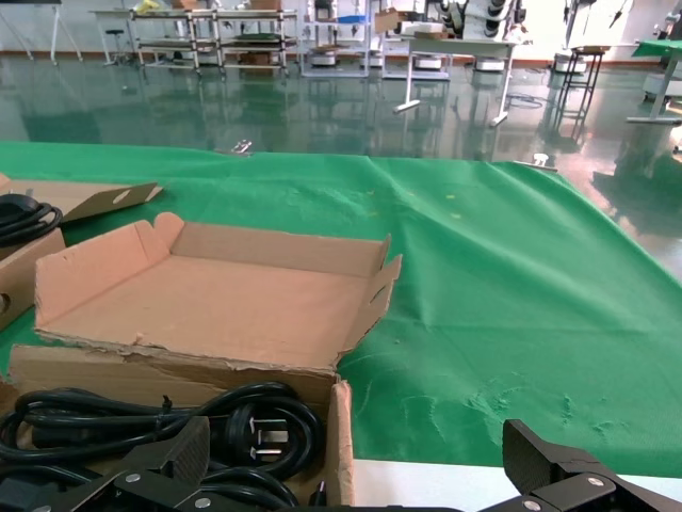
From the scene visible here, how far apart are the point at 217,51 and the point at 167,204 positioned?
5.14 meters

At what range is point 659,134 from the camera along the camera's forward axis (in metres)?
3.12

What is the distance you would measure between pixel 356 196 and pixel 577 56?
439.8 centimetres

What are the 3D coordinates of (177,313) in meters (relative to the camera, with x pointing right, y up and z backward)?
(-0.136, -0.045, -0.342)

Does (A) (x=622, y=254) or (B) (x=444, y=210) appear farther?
(B) (x=444, y=210)

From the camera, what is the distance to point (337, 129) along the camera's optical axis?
3.29 metres

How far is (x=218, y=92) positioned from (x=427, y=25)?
7.806ft

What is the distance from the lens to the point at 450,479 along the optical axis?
247 millimetres

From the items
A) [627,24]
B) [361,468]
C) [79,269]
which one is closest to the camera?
[361,468]

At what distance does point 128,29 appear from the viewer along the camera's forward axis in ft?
16.75

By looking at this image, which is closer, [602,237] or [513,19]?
[602,237]

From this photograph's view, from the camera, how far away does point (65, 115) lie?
3.68 meters

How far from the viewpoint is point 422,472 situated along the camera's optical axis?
0.25m

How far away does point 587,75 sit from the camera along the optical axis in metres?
4.35

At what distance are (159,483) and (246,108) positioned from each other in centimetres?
408.0

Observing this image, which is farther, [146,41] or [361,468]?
[146,41]

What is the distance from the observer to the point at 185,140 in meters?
3.19

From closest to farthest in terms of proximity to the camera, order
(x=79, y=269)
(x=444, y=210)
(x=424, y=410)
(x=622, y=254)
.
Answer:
(x=424, y=410) → (x=79, y=269) → (x=622, y=254) → (x=444, y=210)

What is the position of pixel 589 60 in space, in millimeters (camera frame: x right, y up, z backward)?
(2551, 2046, -4270)

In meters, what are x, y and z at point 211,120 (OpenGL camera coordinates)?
(-1.129, 1.183, -3.566)

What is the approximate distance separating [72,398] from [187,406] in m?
0.07

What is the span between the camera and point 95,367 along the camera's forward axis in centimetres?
28.9

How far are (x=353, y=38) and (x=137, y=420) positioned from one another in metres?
5.05
